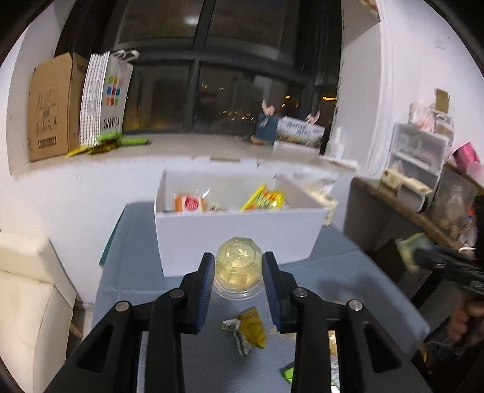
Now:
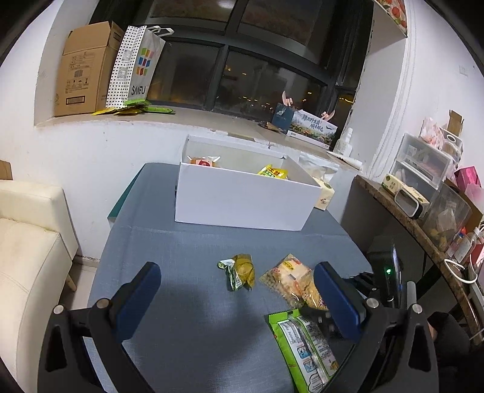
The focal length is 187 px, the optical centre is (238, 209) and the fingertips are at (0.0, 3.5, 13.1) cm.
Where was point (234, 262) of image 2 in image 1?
[240, 323]
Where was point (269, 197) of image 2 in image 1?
[268, 234]
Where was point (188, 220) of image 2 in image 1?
[178, 274]
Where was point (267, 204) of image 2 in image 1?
[266, 242]
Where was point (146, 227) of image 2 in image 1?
[132, 288]
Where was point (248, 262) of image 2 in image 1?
[256, 322]
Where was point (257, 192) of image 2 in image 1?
[252, 232]
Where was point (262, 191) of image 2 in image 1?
[258, 227]
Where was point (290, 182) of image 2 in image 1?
[289, 212]
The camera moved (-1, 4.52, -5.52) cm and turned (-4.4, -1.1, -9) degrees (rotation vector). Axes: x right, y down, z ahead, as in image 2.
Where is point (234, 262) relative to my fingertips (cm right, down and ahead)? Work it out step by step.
Match in image 1: (240, 323)
Lens distortion: too large to triangulate
Depth by eye ~ 26.5 cm
Right of the camera ~ -0.6 cm
Down from the camera ~ 7.8 cm
From the fingertips = (right, down, depth) - fingertips = (-0.6, 7.8, 26.5) - (0.0, 3.5, 13.1) = (-0.6, 4.3, 13.4) cm
If I closed now, would that point be between the fingertips? no
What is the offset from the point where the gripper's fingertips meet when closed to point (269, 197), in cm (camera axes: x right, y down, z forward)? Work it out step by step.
Match in image 1: (268, 234)
Lens distortion: small
Without the rotation = (268, 234) rotated by (4.4, 1.1, 9) degrees = (268, 224)
Shift in y = 224 - 197 = 27 px
Pixels from centre = 224 - 209 = 15 px
Depth = (focal length * move down - pixels from centre * move ahead) / shift = (187 * 4.52 - 15 * (-5.52)) / 27 = (845.24 - (-82.8)) / 27 = 928.04 / 27 = 34.4 cm
Right of the camera = (x - centre x) * depth / focal length = (269 - 238) * 34.4 / 187 = 5.7 cm
Down from the camera = (y - centre y) * depth / focal length = (197 - 209) * 34.4 / 187 = -2.2 cm
From the fingertips = (right, down, depth) - fingertips = (5.7, -2.2, 34.4) - (0.0, 3.5, 13.1) = (5.7, -5.7, 21.3) cm
If I closed now, would that point be between the fingertips? no
